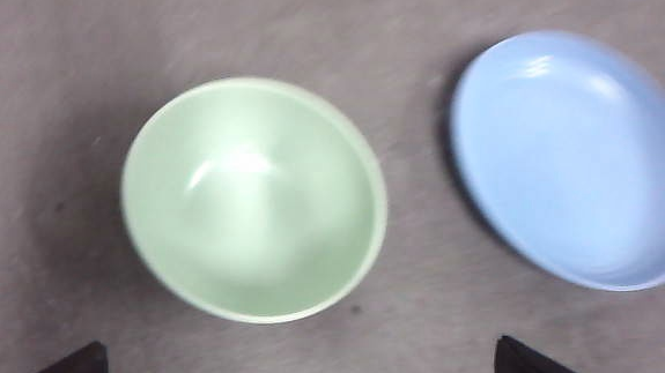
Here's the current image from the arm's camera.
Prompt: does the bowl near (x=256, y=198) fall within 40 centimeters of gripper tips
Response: Yes.

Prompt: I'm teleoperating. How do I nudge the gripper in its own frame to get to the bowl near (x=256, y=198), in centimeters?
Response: 3.2 left / 2.9 down / 21.9 forward

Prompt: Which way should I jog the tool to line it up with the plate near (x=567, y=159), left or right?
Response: right

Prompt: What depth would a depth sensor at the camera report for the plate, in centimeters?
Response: 39.4

